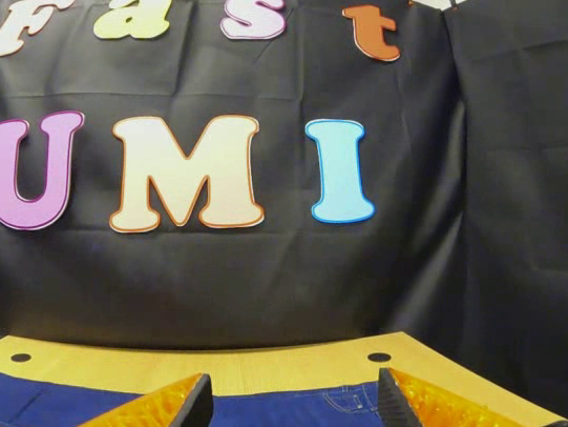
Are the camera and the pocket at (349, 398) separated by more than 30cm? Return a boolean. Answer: True
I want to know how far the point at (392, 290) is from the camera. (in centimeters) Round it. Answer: 88cm
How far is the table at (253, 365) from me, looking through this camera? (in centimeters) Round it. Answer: 67cm
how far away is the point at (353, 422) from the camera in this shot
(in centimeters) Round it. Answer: 42cm
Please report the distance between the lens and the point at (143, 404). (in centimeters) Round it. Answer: 10cm
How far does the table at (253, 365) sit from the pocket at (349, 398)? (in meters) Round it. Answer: 0.25m
